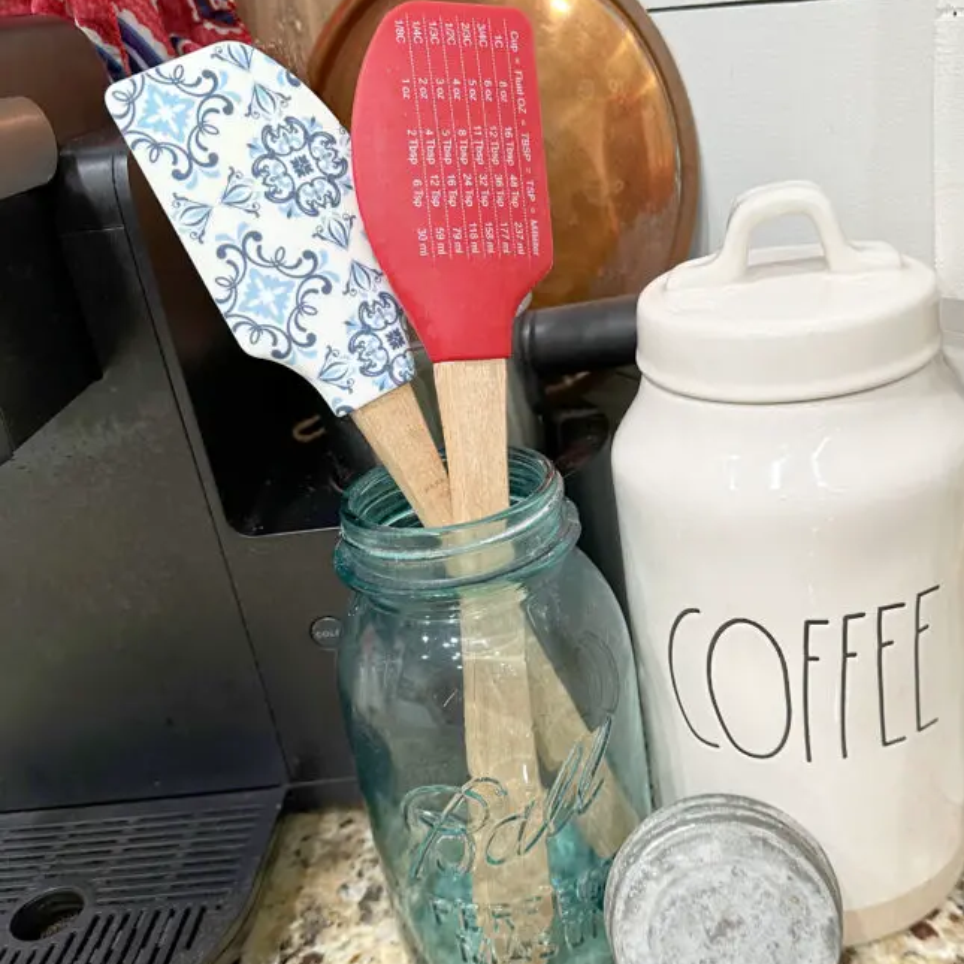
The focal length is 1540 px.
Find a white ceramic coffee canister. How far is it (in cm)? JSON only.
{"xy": [804, 549], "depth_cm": 46.6}
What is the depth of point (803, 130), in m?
0.554
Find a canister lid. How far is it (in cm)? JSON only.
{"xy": [788, 313], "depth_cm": 45.6}
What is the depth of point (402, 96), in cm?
46.7
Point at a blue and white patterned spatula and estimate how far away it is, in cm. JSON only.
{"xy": [280, 241], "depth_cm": 47.3}
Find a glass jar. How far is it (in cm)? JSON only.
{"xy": [492, 734], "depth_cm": 49.2}
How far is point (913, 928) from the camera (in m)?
0.535
